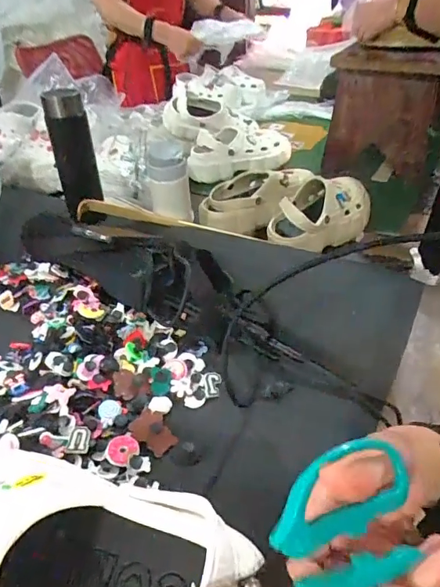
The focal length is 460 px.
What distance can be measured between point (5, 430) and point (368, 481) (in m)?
0.325

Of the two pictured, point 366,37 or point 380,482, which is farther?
point 366,37

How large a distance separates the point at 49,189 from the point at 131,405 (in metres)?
0.640

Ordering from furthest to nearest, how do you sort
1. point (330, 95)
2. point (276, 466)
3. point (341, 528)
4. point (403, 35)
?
point (330, 95) > point (403, 35) > point (276, 466) > point (341, 528)

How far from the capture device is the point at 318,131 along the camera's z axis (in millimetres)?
1469

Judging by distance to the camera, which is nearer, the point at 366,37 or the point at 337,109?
the point at 366,37

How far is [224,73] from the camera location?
5.652 ft

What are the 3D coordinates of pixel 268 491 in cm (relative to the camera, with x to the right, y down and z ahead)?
(4.3, 17.6, 41.0)

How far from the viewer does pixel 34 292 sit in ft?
2.037

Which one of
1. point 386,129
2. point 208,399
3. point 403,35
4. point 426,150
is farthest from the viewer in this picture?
point 426,150

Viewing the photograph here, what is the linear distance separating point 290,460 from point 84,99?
0.998 metres

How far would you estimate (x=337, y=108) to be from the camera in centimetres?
117.3

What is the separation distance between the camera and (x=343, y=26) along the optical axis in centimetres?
220.5

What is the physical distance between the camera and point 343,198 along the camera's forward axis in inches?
34.94

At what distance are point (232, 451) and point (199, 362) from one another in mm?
108

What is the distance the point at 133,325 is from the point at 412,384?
65.8 centimetres

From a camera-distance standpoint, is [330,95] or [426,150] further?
[330,95]

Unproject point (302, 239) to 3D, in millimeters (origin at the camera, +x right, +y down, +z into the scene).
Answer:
(151, -98, 842)

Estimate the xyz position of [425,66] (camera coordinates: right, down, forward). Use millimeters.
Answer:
(412, -456, 926)

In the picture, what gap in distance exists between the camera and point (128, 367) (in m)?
0.493

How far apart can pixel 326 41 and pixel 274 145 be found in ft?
4.007

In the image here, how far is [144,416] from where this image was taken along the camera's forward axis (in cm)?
44.4

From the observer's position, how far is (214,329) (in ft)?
1.777
